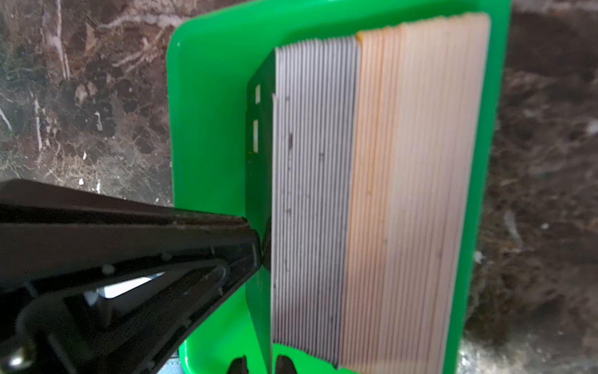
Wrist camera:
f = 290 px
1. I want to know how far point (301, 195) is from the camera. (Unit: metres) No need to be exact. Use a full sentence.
In camera coordinates, point (301, 195) has a depth of 0.08m.
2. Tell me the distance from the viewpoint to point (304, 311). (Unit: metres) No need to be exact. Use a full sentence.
Relative to the camera, point (304, 311) sits at a depth of 0.09m.
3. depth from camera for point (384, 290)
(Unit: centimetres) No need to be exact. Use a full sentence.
Point (384, 290) has a depth from the camera of 8cm.
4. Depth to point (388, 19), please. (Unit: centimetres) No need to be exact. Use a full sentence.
The z-distance from the camera to point (388, 19) is 8cm.
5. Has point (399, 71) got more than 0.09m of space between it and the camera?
No
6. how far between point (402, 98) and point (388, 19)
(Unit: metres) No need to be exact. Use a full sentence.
In the real scene, point (402, 98) and point (388, 19) are separated by 0.02m, point to point.
